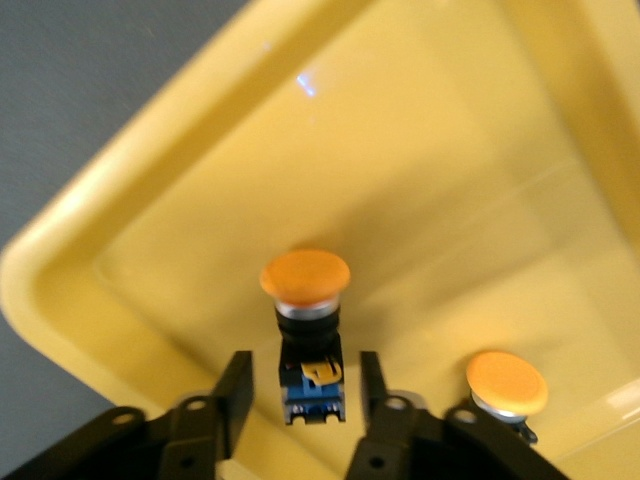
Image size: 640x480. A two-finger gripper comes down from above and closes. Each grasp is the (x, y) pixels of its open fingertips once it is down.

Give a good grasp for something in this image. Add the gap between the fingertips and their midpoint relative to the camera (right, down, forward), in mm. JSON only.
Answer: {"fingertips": [[258, 321], [361, 321]], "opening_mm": 50, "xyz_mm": [-6, 39, 187]}

